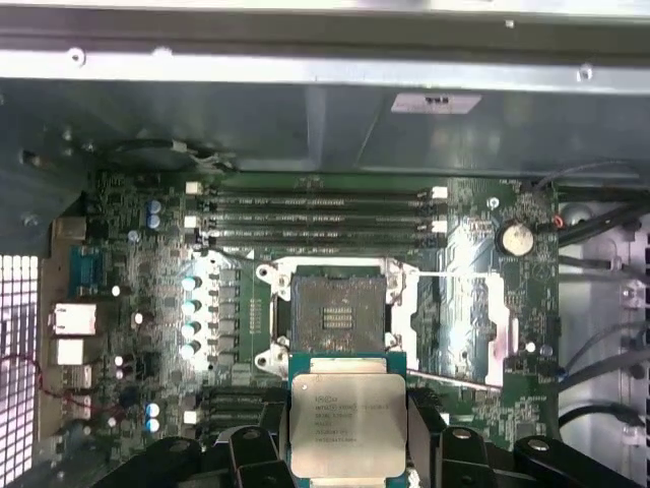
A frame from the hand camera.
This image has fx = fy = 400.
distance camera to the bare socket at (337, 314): 10.0 inches.
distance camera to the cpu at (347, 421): 5.6 inches.
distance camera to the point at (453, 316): 10.2 inches.
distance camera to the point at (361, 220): 10.1 inches.
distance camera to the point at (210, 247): 10.0 inches.
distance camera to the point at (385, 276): 10.0 inches.
